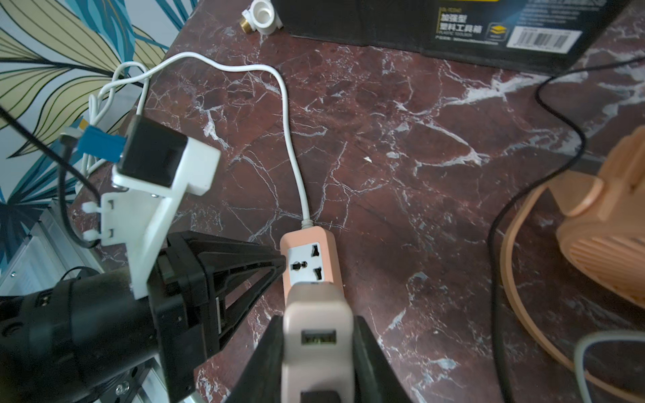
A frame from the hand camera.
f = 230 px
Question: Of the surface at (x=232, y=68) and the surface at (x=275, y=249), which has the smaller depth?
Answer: The surface at (x=275, y=249) is in front.

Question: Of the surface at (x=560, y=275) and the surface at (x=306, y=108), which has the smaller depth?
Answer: The surface at (x=560, y=275) is in front.

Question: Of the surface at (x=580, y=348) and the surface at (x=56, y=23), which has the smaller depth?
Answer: The surface at (x=580, y=348) is in front.

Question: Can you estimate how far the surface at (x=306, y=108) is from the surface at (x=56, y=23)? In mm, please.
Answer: I'd say 445 millimetres.

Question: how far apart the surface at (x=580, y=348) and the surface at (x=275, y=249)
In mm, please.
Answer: Approximately 250 millimetres.

